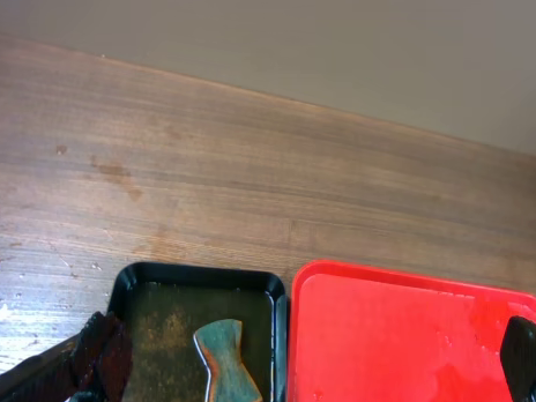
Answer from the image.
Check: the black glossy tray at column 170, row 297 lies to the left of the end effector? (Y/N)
Y

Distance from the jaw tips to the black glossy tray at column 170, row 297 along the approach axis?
0.272 meters

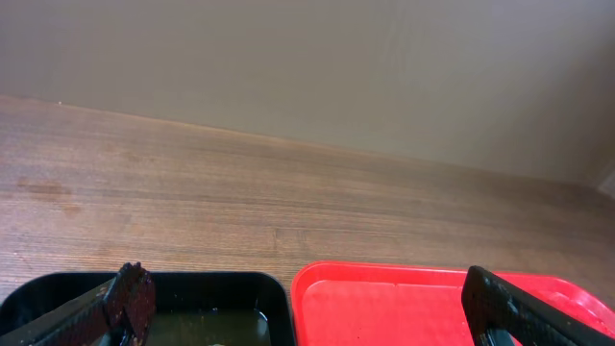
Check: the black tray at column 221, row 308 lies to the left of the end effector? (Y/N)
Y

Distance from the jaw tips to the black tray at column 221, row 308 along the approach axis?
0.119 meters

